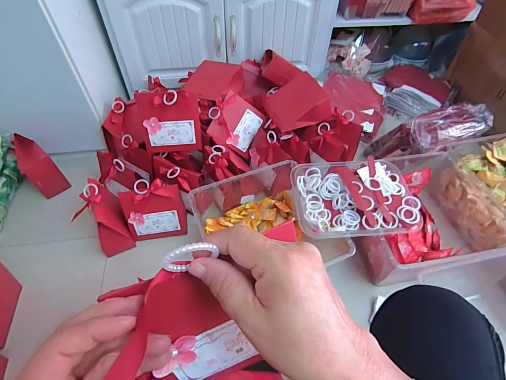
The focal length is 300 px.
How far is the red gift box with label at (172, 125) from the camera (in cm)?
80.0
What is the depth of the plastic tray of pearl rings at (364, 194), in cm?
69.7
